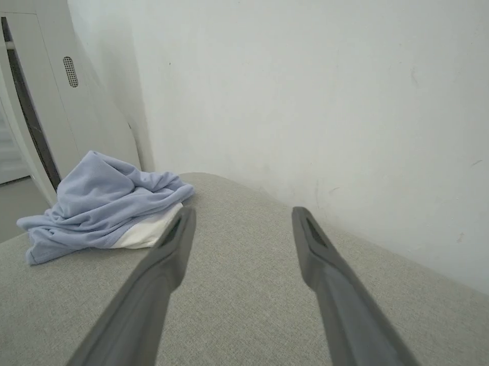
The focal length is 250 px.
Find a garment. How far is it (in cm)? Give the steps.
Location: (110, 194)
Endpoints: (74, 169), (118, 238)
Apparent size = sqrt((118 - 74)**2 + (238 - 169)**2) = 82 px
True size ~ 10.9 cm
Distance = focal length * true size / apparent size = 250 * 10.9 / 82 = 33.2 cm
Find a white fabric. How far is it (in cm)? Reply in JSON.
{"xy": [139, 238], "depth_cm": 32.1}
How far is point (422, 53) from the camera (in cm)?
35.5
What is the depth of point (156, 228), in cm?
34.0
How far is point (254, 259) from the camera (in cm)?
31.8
